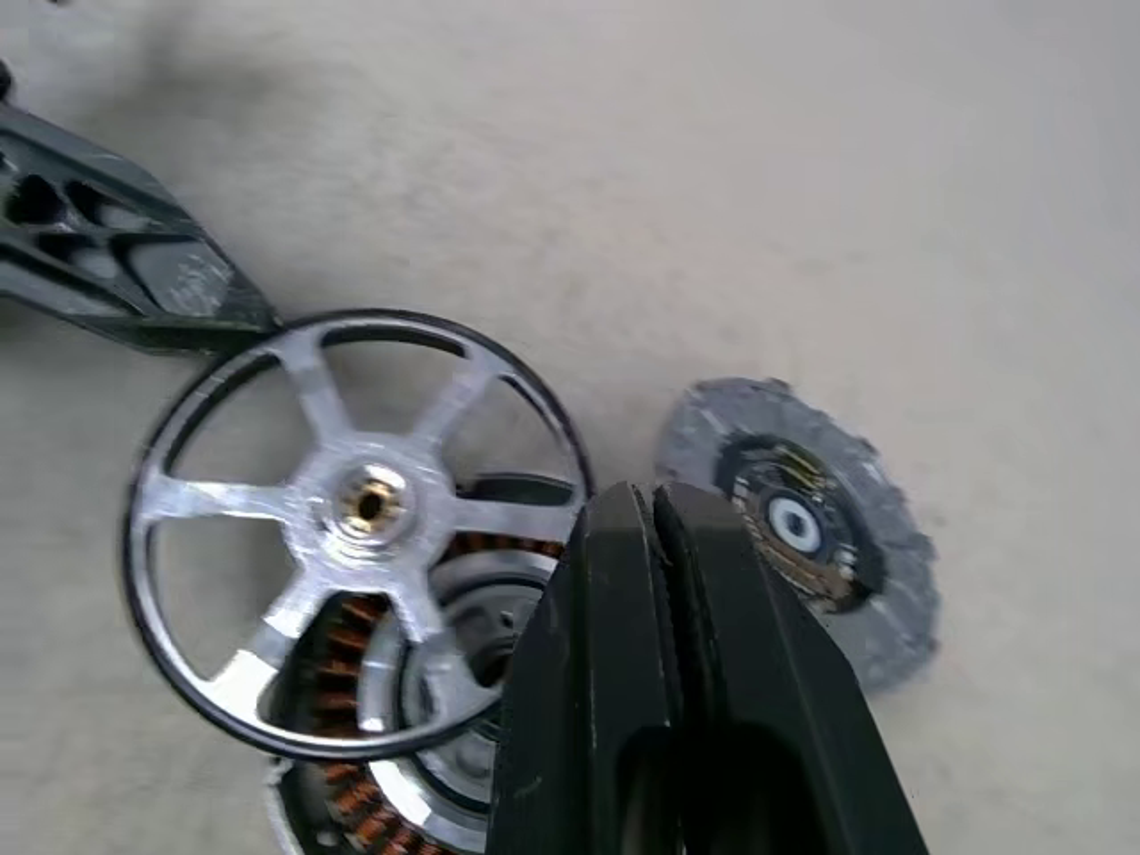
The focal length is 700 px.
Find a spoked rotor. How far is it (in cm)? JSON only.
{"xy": [369, 512], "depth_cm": 11.1}
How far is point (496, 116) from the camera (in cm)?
21.8
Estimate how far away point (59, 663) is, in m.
0.125
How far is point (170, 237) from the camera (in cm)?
12.2
